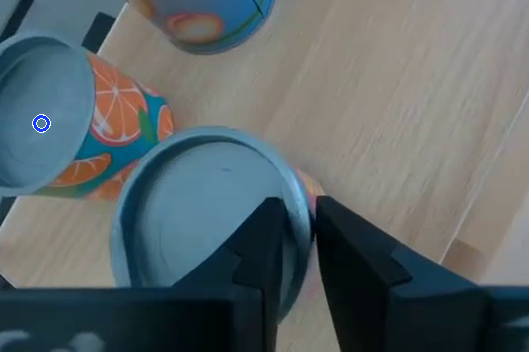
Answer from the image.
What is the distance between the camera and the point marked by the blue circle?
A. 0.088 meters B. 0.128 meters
B
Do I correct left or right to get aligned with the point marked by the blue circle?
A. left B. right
A
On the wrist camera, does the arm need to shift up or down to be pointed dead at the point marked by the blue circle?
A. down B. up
B
